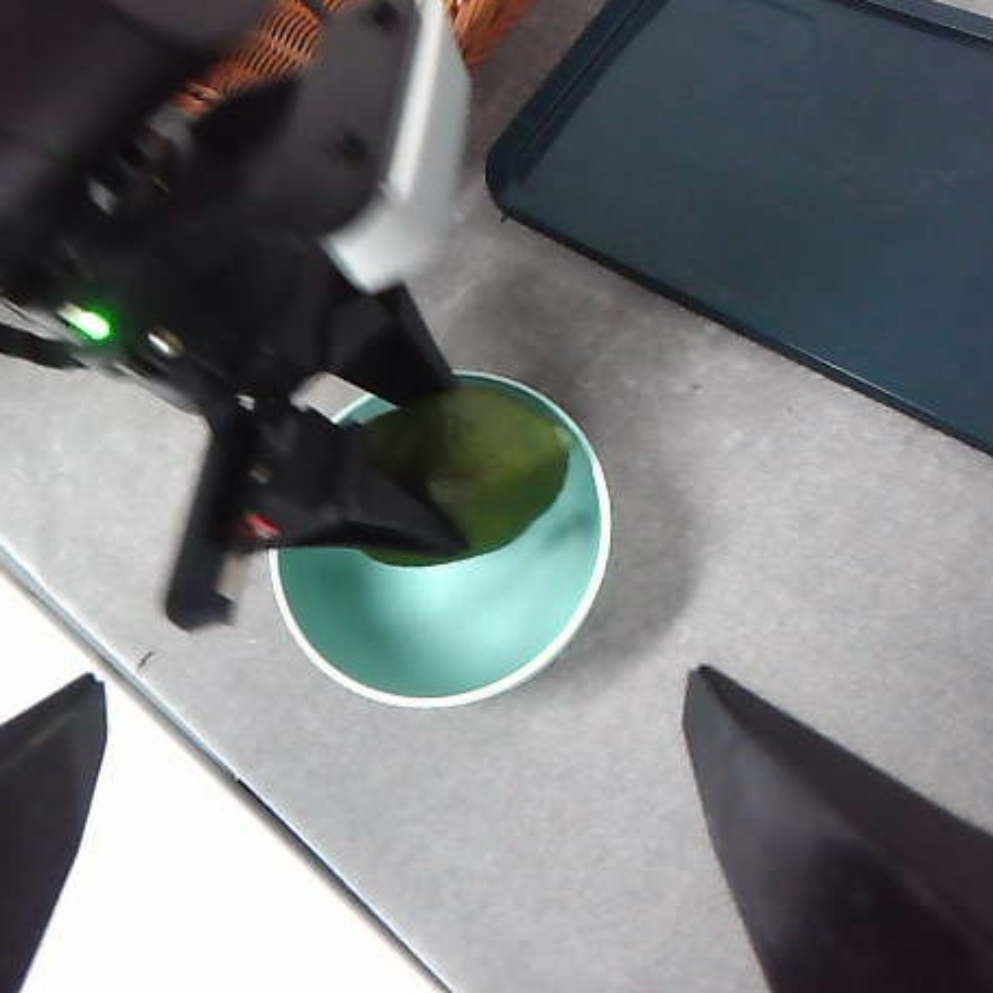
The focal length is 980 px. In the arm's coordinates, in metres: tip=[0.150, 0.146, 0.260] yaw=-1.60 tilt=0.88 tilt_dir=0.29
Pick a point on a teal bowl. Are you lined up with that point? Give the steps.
Teal bowl: at (453, 633)
Where the gripper would land, going straight down: (646, 860)
Gap right in the image ≈ -0.060 m
Gap up in the image ≈ 0.078 m
Image right, in the arm's axes = (cos(yaw), sin(yaw)) = (cos(-1.60), sin(-1.60)) = (-0.029, -1.000)
Image up, in the arm's axes = (-sin(yaw), cos(yaw)) = (1.000, -0.029)
Move = gap right × image right + gap up × image up = -0.060 × (-0.029, -1.000) + 0.078 × (1.000, -0.029) = (0.080, 0.058) m
New position = tip + move = (0.150, 0.146) + (0.080, 0.058) = (0.230, 0.204) m
Distance to move = √(0.080² + 0.058²) = 0.099 m
Lined up (within 0.02 m)? 0.099 ≥ 0.02, so no
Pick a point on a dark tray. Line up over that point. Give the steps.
Dark tray: at (823, 156)
Where the gripper would land, going straight down: (646, 860)
Gap right in the image ≈ 0.097 m
Gap up in the image ≈ 0.263 m
Image right, in the arm's axes = (cos(yaw), sin(yaw)) = (cos(-1.60), sin(-1.60)) = (-0.029, -1.000)
Image up, in the arm's axes = (-sin(yaw), cos(yaw)) = (1.000, -0.029)
Move = gap right × image right + gap up × image up = 0.097 × (-0.029, -1.000) + 0.263 × (1.000, -0.029) = (0.260, -0.105) m
New position = tip + move = (0.150, 0.146) + (0.260, -0.105) = (0.410, 0.041) m
Distance to move = √(0.260² + (-0.105)²) = 0.280 m
Already lined up (within 0.02 m)? 0.280 ≥ 0.02, so no
